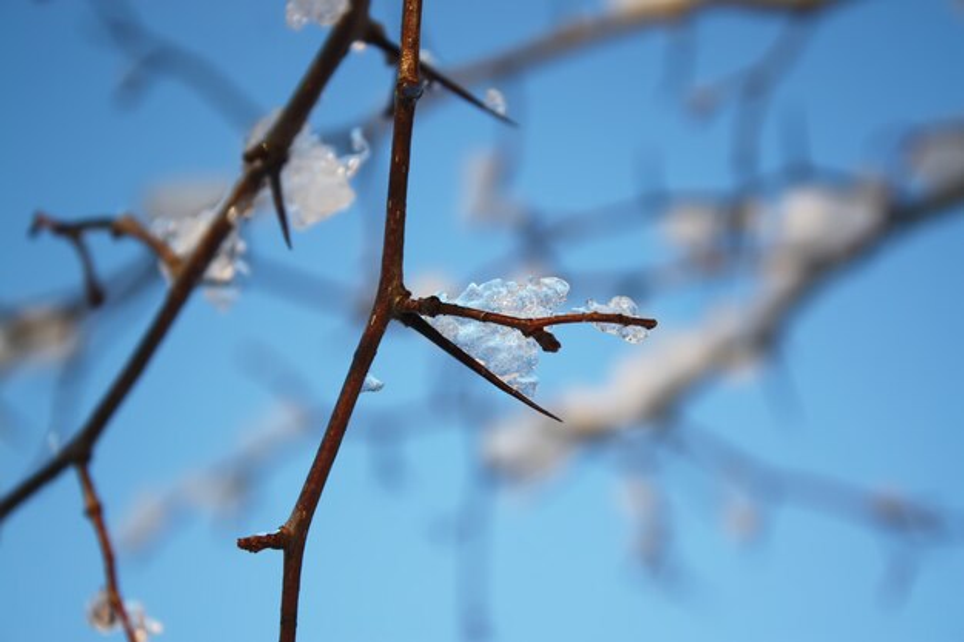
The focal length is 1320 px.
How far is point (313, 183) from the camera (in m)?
0.288
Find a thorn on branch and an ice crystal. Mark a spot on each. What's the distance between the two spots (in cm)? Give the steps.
Thorn on branch: at (467, 359), depth: about 19.0 cm
Ice crystal: at (499, 337), depth: about 21.9 cm
Difference across the image: about 0.6 cm
Depth difference = 21.9 - 19.0 = 2.9 cm
Distance = sqrt(difference across the image^2 + depth difference^2) = sqrt(0.6^2 + 2.9^2) = 3.0 cm
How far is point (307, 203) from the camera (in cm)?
28.9
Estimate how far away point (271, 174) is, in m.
0.273
